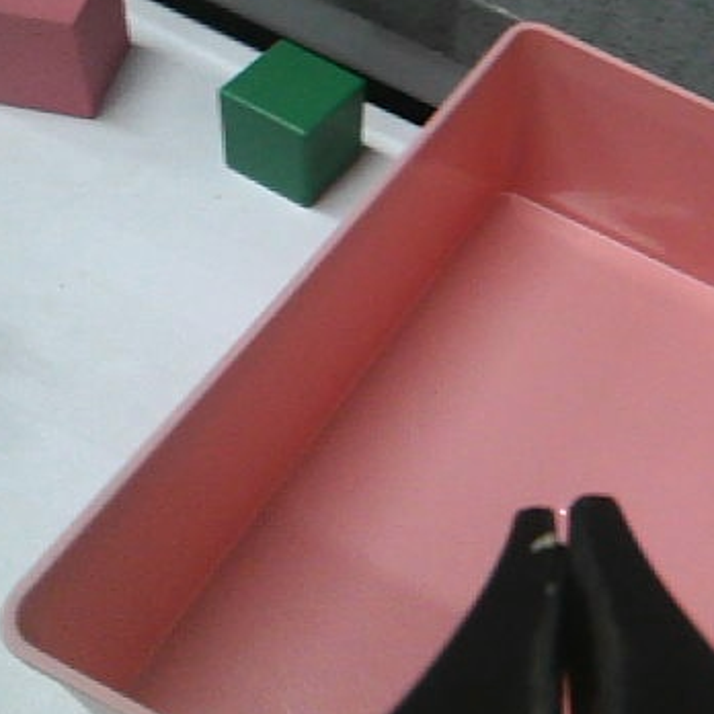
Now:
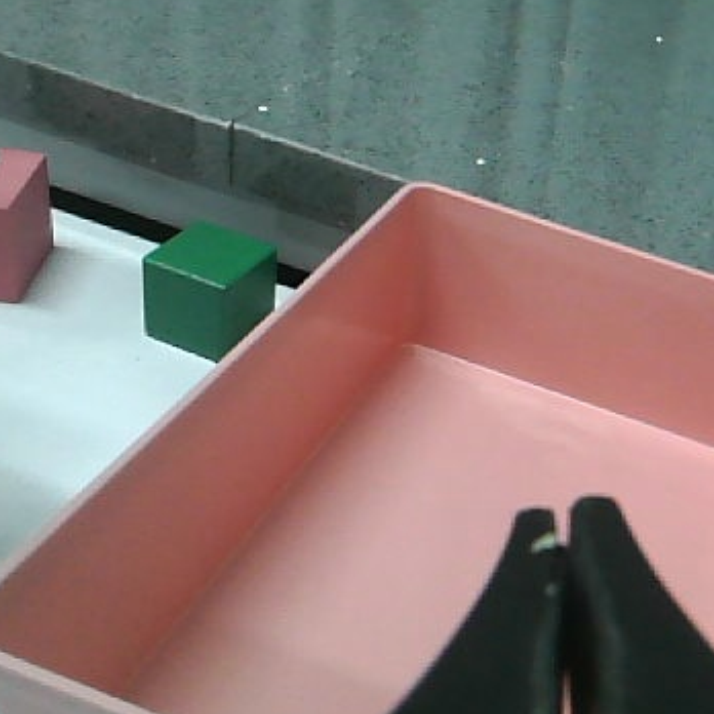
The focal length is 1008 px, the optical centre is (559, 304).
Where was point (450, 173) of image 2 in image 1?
[566, 4]
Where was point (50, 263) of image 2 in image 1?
[126, 67]
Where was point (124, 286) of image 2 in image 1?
[204, 99]
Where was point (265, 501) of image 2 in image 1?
[343, 388]
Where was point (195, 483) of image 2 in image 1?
[263, 404]
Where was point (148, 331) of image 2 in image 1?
[228, 163]
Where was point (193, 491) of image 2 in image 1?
[261, 411]
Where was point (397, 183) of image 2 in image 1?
[504, 19]
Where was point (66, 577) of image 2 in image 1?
[123, 534]
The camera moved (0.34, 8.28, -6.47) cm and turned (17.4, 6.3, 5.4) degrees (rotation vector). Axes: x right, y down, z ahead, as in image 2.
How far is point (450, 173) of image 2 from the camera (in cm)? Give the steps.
Match in image 1: (566, 4)
Lens distortion: small
Corrected for the turn = (566, 4) rotated by (-17.4, -6.3, -5.4) degrees = (443, 323)
Disparity in y = 323 - 173 = 150 px
Pixels from centre = 323 - 304 = 19 px
Depth = (focal length * move down - pixels from centre * move ahead) / disparity = (1008 * 8.28 - 19 * (-6.47)) / 150 = (8346.24 - (-122.93)) / 150 = 8469.17 / 150 = 56.5 cm
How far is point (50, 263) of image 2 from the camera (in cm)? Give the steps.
Match in image 1: (126, 67)
Lens distortion: small
Corrected for the turn = (126, 67) rotated by (-17.4, -6.3, -5.4) degrees = (-10, 421)
Disparity in y = 421 - 263 = 158 px
Pixels from centre = 421 - 304 = 117 px
Depth = (focal length * move down - pixels from centre * move ahead) / disparity = (1008 * 8.28 - 117 * (-6.47)) / 158 = (8346.24 - (-756.99)) / 158 = 9103.23 / 158 = 57.6 cm
